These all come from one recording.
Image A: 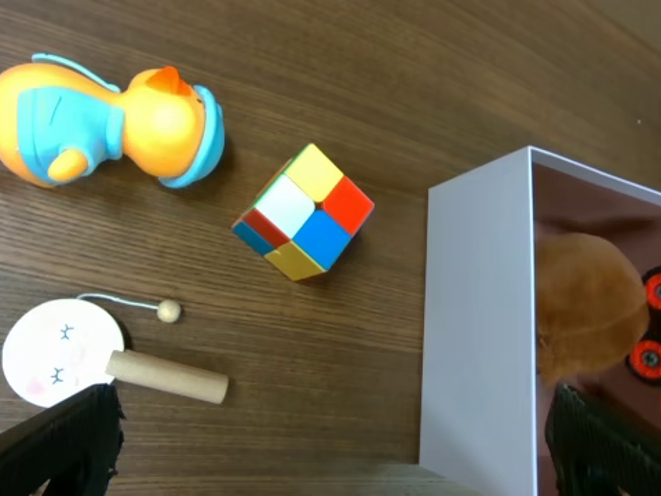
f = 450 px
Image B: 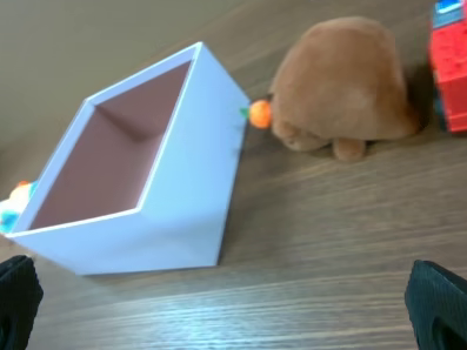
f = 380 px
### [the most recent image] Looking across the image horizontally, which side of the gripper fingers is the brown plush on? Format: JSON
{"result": "right"}

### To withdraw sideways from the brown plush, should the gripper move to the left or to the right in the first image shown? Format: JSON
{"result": "left"}

